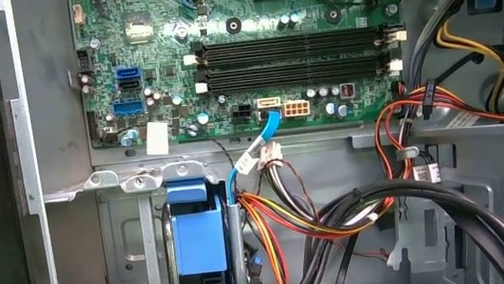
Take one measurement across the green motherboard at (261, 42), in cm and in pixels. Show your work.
Real size ≈ 23.4 cm
Edge pixels: (77, 54), (392, 34)
Size in the image = √((392 - 77)² + (54 - 34)²) = 316 px
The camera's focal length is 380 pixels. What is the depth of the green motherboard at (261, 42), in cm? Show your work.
Depth = focal length · real size / size in the image = 380 · 23.4 / 316 = 28.1 cm
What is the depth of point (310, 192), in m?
0.310
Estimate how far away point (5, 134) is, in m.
0.140
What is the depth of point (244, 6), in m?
0.282
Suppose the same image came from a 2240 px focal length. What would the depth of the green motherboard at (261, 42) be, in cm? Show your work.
Depth = focal length · real size / size in the image = 2240 · 23.4 / 316 = 165.9 cm
